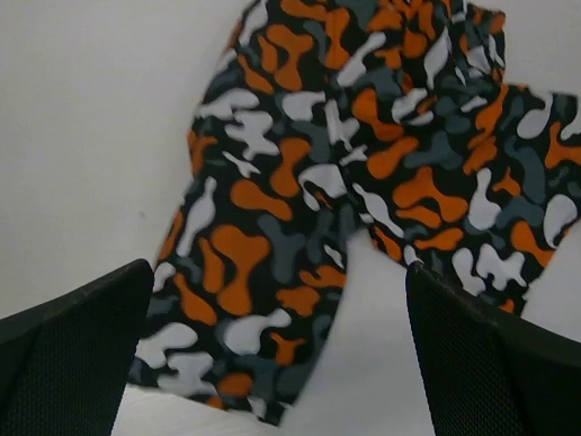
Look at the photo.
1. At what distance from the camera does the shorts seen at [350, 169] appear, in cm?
I'd say 39.7 cm.
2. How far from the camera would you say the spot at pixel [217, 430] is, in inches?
Maybe 14.0 in.
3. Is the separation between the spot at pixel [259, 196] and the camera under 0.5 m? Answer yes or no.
yes
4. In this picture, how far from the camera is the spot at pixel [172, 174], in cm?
42.2 cm or so.
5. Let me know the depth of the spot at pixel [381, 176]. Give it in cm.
Looks like 39.9 cm.
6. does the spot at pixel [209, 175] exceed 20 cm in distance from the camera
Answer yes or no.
yes
